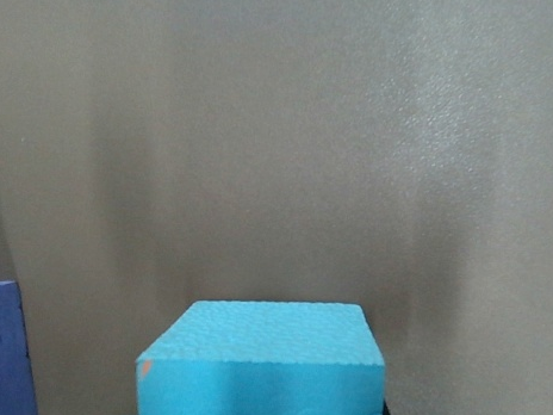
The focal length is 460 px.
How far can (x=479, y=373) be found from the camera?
15.6cm

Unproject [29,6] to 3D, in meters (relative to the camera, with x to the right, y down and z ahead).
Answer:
(-0.096, -0.078, 0.188)

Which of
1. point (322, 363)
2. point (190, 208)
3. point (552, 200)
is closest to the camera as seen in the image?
point (322, 363)

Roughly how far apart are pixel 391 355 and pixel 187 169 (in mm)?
101

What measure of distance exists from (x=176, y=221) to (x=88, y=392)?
0.08 m

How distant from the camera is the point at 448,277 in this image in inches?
6.21

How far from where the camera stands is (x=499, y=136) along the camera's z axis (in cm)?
15.4

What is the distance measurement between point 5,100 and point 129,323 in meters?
0.10

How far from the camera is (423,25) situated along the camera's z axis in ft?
0.52

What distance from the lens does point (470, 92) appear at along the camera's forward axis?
15.6cm

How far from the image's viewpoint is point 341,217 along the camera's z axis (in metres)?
0.17

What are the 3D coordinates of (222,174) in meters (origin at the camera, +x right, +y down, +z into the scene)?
(-0.020, -0.012, 0.173)

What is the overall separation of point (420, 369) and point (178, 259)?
9.8cm

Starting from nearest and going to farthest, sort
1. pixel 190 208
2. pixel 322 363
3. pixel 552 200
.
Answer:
pixel 322 363, pixel 552 200, pixel 190 208

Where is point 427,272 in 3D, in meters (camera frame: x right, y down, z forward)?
(0.053, 0.023, 0.159)

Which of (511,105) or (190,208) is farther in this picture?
(190,208)

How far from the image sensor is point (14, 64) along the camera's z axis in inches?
7.44

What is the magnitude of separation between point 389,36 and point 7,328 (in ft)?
0.59

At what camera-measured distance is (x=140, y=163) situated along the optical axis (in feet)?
0.59

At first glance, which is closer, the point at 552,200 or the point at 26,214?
the point at 552,200

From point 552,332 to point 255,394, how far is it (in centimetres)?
11.0

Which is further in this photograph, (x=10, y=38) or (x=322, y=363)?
(x=10, y=38)

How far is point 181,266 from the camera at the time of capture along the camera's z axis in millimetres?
177
